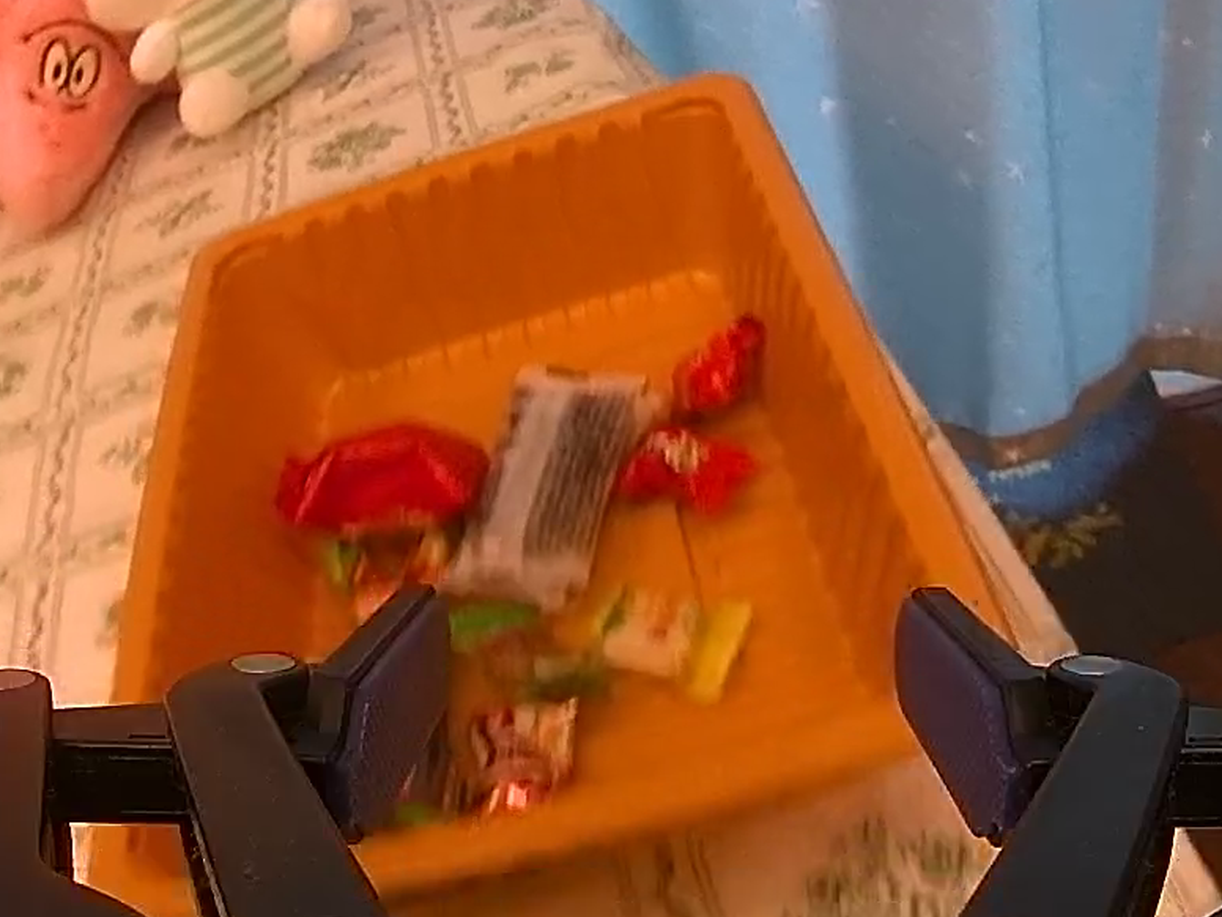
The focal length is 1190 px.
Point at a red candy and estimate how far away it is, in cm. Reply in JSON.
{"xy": [391, 479], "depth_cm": 36.2}
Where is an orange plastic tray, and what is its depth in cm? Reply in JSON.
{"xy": [627, 230], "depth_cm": 43.9}
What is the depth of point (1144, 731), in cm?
8.0
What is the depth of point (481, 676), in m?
0.32
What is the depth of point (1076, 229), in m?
1.10
